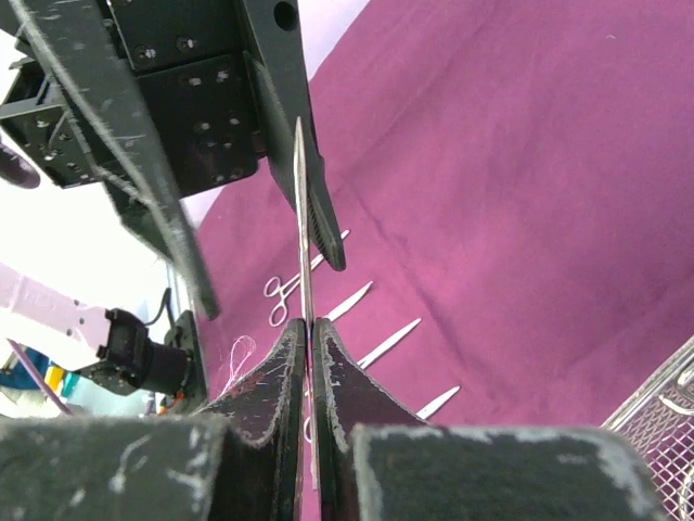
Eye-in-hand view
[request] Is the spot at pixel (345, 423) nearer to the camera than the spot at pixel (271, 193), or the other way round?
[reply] spot at pixel (345, 423)
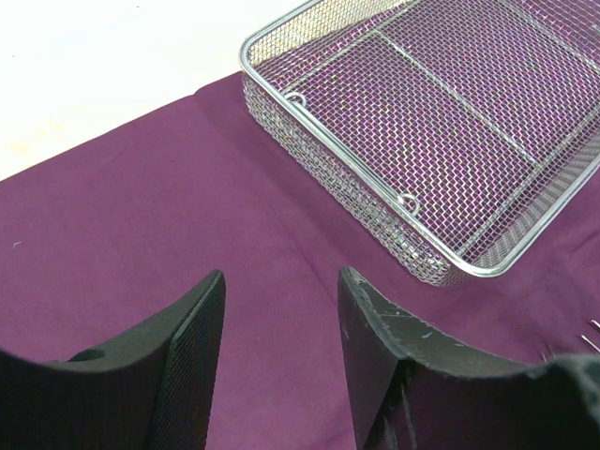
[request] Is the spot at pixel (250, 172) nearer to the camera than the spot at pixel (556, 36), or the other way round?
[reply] spot at pixel (250, 172)
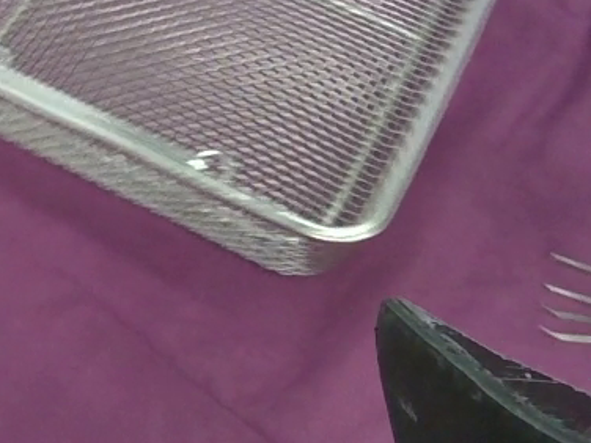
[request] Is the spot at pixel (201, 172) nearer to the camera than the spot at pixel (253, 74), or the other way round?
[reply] spot at pixel (201, 172)
